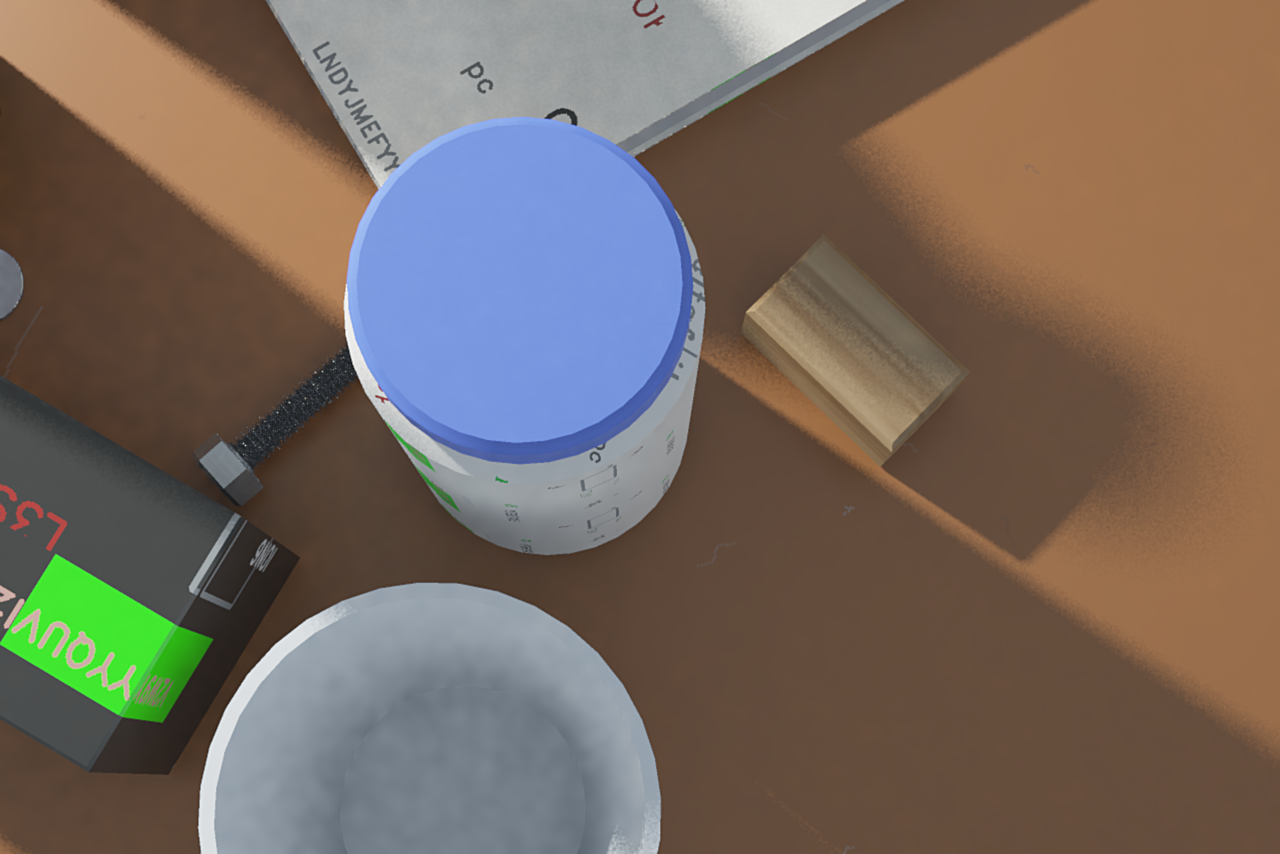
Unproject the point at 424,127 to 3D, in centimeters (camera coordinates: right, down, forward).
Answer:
(-5.2, -7.2, 54.3)

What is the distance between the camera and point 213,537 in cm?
46.5

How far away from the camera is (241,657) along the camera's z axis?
1.778 feet

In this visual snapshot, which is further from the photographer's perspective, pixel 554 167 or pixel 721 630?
pixel 721 630

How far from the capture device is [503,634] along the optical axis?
47.5cm

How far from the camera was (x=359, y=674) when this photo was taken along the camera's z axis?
1.625 ft

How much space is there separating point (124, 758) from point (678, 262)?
17.4cm

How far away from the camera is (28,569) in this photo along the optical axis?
1.520ft

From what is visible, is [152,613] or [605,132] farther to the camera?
[605,132]

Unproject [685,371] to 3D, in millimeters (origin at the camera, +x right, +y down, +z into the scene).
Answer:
(8, -10, 418)

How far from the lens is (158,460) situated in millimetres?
550

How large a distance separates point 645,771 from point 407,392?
0.325 ft

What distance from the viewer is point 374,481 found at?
549mm

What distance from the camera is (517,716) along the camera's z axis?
1.758 ft

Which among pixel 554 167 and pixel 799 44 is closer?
pixel 554 167

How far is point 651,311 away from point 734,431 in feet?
0.51

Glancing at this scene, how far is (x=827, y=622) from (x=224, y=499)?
15.0cm
